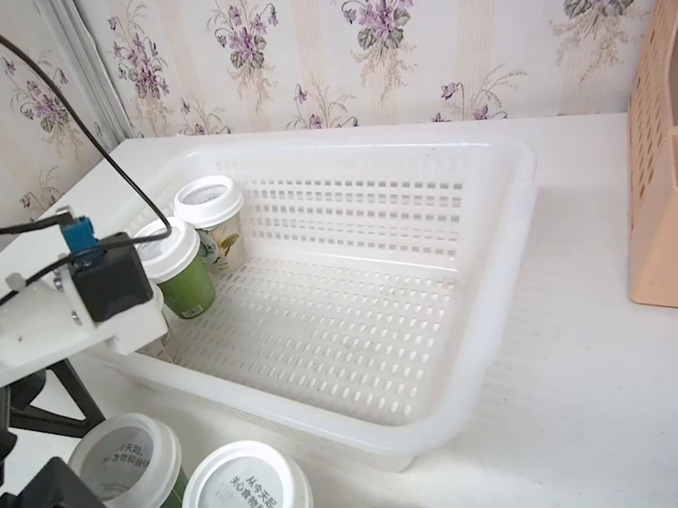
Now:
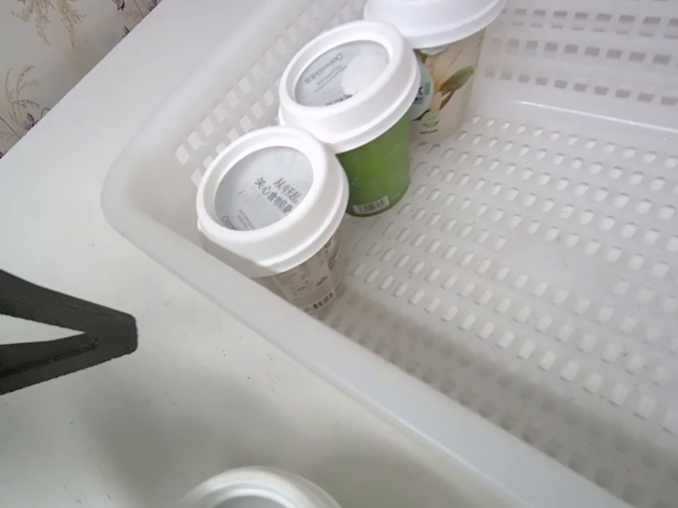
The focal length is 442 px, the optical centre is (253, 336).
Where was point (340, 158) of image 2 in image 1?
[160, 285]
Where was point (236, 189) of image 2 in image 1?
hidden
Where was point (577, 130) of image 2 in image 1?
[298, 259]
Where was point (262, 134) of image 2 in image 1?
hidden
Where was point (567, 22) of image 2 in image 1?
[278, 210]
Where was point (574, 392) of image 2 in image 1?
[293, 386]
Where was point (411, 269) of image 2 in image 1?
[217, 343]
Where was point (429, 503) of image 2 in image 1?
hidden
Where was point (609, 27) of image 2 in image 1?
[294, 211]
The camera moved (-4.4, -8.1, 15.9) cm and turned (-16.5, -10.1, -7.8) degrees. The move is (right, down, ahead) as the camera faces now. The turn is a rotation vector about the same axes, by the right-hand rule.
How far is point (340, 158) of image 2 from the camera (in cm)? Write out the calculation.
In image 1: (160, 285)
Lens distortion: small, but non-square pixels can throw off triangulation
Depth ≈ 23.5 cm
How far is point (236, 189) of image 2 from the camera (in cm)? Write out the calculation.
In image 1: hidden, so can't triangulate
Depth ≈ 21.4 cm
